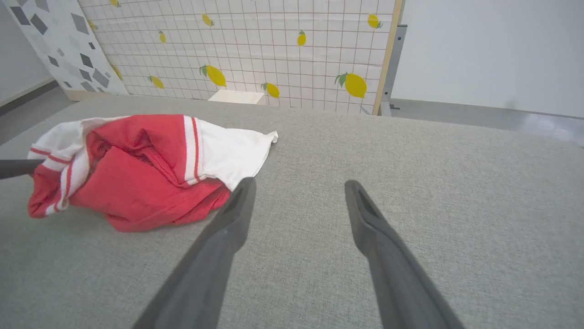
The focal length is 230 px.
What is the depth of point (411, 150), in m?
0.317
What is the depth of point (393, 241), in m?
0.073
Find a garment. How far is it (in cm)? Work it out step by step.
Location: (137, 169)
Endpoints: (152, 114), (154, 228)
Span in the image = √((154 - 152)² + (228 - 114)²) = 114 px
Actual span ≈ 12.2 cm
Distance = focal length · actual span / span in the image = 230 · 12.2 / 114 = 24.6 cm
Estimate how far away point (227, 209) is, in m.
0.086
